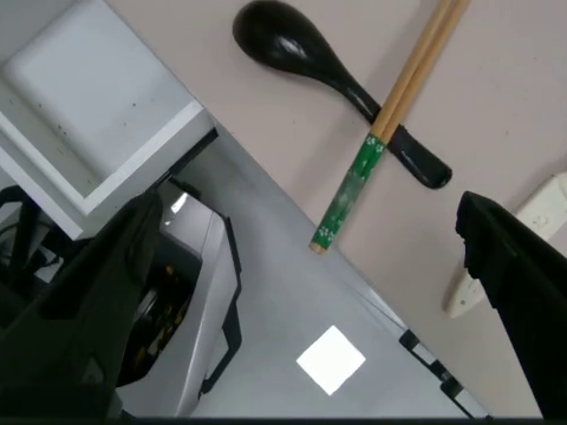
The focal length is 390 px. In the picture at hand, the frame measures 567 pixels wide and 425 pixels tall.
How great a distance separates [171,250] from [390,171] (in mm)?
632

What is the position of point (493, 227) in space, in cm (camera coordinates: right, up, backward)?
(5.5, -0.4, -10.1)

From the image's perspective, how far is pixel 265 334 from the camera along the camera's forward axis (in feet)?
3.139

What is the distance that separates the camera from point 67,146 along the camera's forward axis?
0.616 metres

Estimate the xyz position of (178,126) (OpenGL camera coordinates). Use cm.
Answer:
(-13.7, 11.2, -50.6)

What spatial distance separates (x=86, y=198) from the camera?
504 millimetres

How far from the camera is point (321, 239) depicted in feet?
0.717

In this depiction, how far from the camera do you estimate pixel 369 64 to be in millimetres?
220

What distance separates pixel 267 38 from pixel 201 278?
25.25 inches

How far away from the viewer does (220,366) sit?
83.1 centimetres

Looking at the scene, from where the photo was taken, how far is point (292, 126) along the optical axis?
0.747ft

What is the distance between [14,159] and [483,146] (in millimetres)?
495

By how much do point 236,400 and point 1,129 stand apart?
81.9 cm

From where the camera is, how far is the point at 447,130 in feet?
0.748

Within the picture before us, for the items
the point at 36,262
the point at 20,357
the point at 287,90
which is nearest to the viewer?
the point at 20,357

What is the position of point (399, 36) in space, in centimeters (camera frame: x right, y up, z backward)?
(6.7, 10.2, -22.1)

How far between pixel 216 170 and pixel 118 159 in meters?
0.288

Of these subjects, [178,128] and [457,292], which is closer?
[457,292]

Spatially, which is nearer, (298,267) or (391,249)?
(391,249)

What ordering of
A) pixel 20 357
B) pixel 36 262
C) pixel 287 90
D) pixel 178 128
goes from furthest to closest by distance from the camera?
pixel 36 262 → pixel 178 128 → pixel 287 90 → pixel 20 357

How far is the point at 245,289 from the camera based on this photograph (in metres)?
0.937

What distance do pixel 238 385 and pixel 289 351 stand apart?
0.548 feet

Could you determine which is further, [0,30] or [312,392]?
[312,392]
